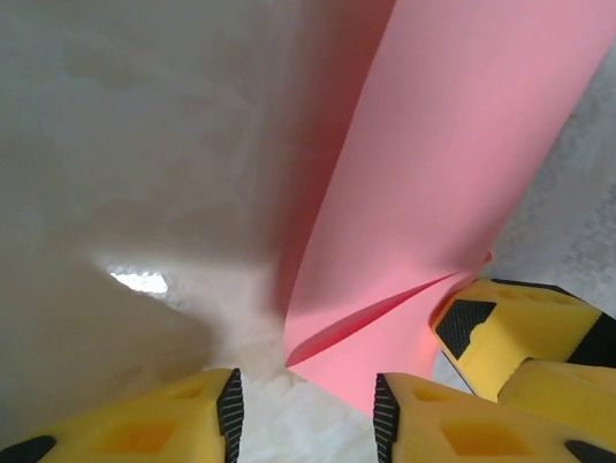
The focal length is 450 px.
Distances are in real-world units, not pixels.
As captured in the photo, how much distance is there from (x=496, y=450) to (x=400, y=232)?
5.9cm

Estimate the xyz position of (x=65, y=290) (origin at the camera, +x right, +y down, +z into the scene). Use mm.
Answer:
(-36, 9, 67)

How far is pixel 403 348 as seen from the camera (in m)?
0.158

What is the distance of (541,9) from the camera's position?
0.361ft

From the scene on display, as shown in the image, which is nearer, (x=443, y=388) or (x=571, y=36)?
(x=443, y=388)

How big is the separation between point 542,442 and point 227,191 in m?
0.061

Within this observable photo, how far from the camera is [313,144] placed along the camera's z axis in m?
0.085

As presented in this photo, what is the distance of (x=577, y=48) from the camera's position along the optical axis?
0.134 meters

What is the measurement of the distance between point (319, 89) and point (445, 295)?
102mm

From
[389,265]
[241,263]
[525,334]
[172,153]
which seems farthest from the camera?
[525,334]

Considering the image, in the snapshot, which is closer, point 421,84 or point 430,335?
point 421,84

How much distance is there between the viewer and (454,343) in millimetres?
156

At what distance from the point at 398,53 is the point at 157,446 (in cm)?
8.2

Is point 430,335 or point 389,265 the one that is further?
point 430,335

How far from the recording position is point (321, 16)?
0.072m

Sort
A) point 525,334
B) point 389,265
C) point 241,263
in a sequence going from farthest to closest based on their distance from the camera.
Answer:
point 525,334
point 389,265
point 241,263

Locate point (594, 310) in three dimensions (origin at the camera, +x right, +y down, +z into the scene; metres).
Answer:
(0.104, 0.029, 0.163)

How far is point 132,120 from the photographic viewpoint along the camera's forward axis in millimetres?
61

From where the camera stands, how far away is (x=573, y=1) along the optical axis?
11.9cm

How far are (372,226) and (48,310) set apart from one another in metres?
0.071

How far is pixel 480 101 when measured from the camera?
11.3 centimetres

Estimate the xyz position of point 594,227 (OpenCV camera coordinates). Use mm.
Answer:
(168, -2, 264)

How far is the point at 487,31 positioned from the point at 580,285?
0.278 m
